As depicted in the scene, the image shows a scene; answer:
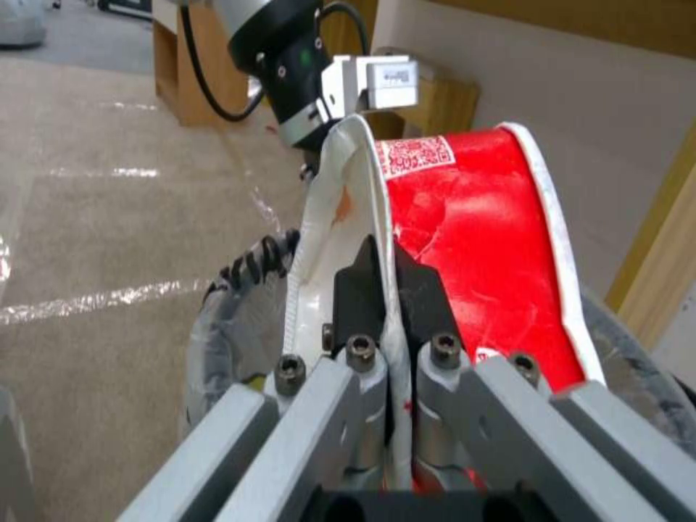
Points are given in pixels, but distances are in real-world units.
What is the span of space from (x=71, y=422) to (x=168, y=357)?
15.5 cm

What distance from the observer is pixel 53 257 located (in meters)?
0.759

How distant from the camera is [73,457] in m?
0.482

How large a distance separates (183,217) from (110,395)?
50.7 centimetres

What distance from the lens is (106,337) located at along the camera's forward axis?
645mm

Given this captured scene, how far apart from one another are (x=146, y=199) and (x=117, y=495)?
726mm

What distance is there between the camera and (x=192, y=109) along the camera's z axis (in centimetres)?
152.4

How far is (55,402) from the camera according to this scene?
533 millimetres

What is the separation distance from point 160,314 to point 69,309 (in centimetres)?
16.3

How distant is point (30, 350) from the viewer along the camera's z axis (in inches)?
23.38

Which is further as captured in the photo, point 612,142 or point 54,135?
point 54,135

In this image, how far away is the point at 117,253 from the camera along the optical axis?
0.815m

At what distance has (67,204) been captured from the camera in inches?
36.03

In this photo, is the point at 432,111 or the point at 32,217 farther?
the point at 432,111

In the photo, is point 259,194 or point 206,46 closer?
point 259,194

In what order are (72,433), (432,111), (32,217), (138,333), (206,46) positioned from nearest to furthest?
1. (72,433)
2. (138,333)
3. (32,217)
4. (432,111)
5. (206,46)

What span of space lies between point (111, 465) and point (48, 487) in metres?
0.066

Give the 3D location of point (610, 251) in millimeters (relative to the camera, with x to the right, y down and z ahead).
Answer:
(676, -16, 914)

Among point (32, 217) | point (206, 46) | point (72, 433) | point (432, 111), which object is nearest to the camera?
point (72, 433)

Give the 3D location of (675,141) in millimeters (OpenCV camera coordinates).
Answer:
(727, -198, 790)

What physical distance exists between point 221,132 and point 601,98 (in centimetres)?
138.4

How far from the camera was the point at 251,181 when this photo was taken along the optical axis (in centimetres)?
124.7

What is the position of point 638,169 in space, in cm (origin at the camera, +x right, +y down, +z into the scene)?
(69.6, -16.2, 85.0)
